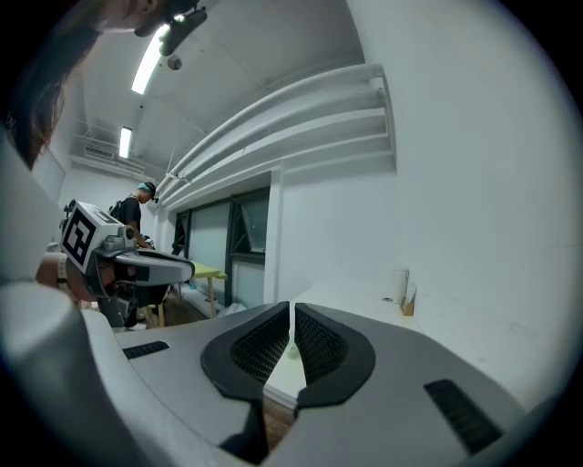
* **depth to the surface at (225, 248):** 198.1 centimetres
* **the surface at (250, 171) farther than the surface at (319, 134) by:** 38.6 centimetres
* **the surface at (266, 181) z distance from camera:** 147.2 centimetres
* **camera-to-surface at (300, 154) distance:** 116.2 centimetres
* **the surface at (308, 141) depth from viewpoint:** 110.7 centimetres
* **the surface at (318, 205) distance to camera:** 103.6 centimetres
